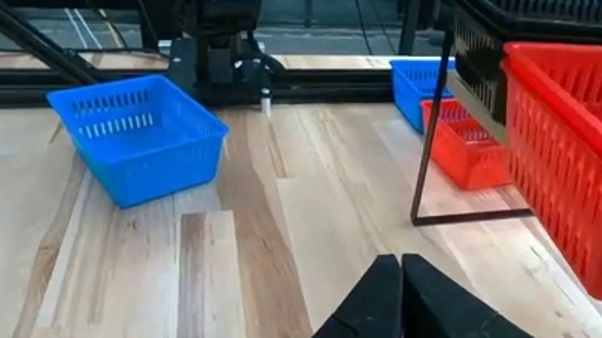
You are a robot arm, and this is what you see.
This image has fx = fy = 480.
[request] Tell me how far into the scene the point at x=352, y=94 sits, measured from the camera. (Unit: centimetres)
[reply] 65.1 cm.
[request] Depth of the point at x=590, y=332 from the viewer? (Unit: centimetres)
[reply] 32.8 cm.
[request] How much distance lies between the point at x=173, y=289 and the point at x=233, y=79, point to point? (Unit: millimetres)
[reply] 326 mm.
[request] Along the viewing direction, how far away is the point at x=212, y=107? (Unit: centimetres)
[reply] 61.1 cm.
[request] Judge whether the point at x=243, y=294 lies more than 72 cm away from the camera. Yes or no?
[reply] No.
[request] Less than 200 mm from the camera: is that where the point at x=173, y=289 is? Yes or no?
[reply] No.
